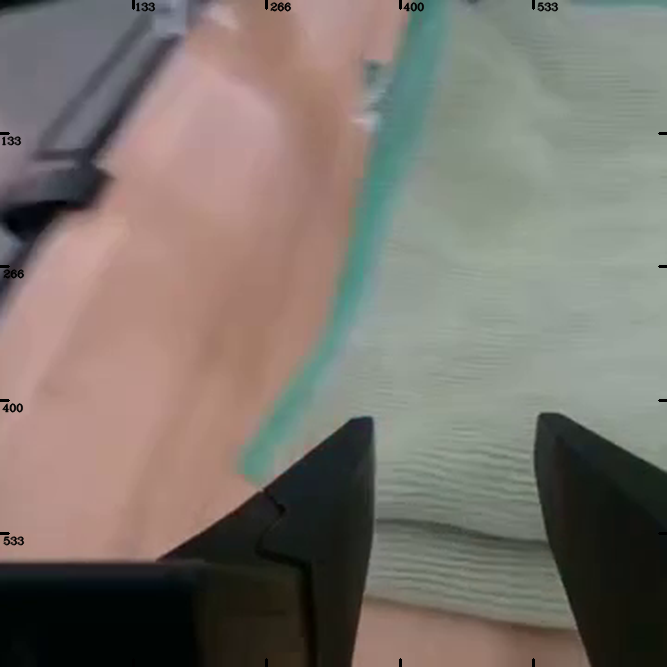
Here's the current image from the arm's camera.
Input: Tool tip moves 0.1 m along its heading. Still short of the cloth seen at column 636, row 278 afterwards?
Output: no
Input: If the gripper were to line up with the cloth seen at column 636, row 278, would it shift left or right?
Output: For the cloth seen at column 636, row 278, it's right.
